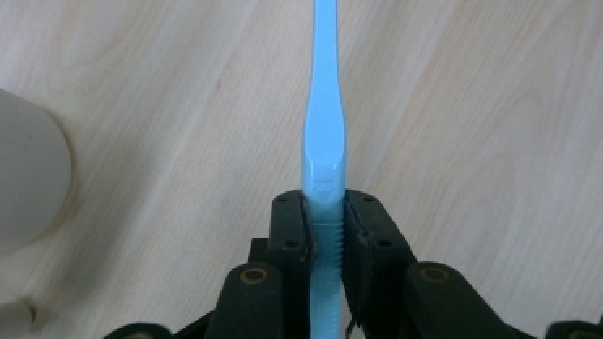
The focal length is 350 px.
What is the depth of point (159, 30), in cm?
16.2
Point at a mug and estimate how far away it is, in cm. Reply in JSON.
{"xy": [0, 187], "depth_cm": 12.0}
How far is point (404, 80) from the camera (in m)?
0.156
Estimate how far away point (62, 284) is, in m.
0.157
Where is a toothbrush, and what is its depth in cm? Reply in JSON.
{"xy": [323, 146], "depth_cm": 9.2}
